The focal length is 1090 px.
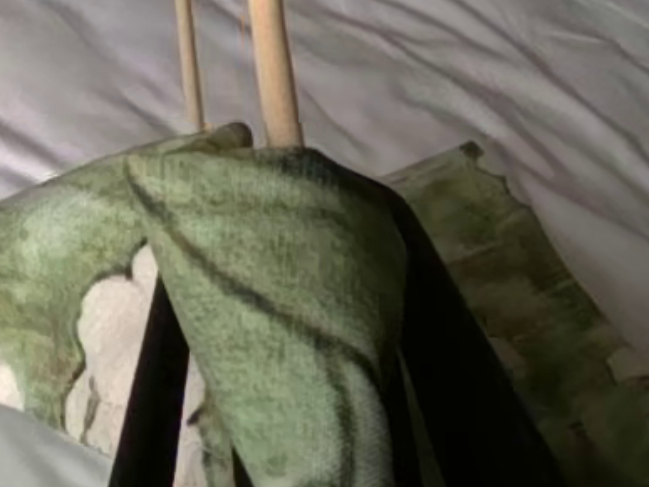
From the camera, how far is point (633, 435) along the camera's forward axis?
440 millimetres

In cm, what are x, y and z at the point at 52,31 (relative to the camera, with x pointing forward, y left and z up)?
(45.3, 11.7, 9.0)

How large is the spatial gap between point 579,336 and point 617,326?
30mm

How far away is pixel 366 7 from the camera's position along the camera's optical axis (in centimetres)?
54.0

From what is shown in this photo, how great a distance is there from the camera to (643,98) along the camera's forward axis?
22.53 inches

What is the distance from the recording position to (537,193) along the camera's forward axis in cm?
50.9

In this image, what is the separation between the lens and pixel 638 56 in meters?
0.592

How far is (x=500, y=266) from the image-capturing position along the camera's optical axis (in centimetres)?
46.7

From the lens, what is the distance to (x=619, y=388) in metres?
0.452

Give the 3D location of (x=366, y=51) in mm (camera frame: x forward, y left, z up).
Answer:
(522, -17, 91)

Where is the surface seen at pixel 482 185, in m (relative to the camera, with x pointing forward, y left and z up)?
(0.483, -0.066, 0.025)

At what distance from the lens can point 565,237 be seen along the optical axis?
501 mm

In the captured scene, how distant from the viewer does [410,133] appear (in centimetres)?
50.0
